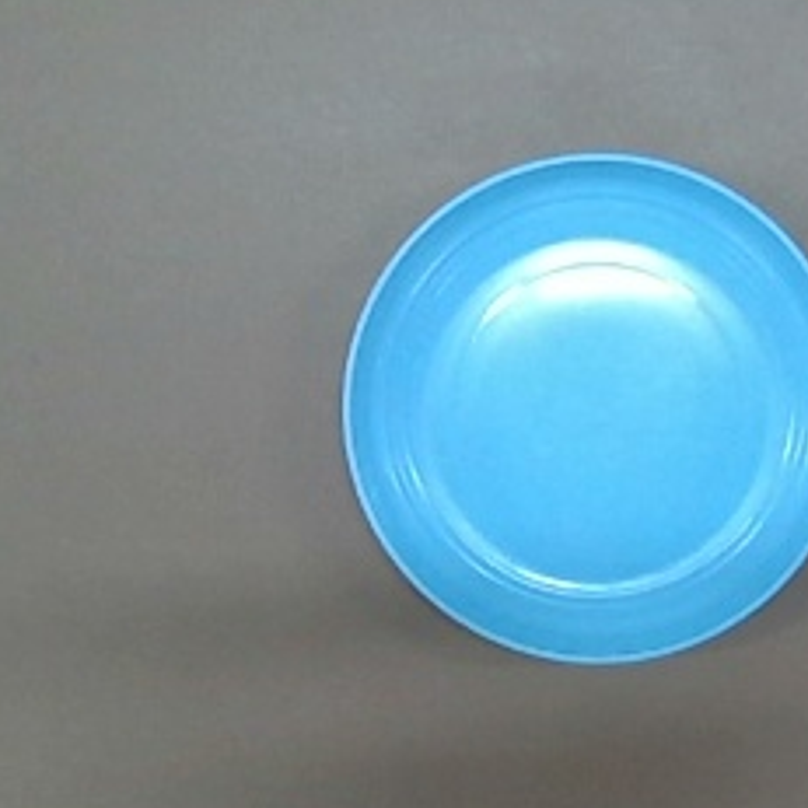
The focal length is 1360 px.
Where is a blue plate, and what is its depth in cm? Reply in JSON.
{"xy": [599, 369], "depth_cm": 53.8}
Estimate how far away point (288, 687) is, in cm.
56.2
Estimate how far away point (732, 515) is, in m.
0.55
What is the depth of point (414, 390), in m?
0.53
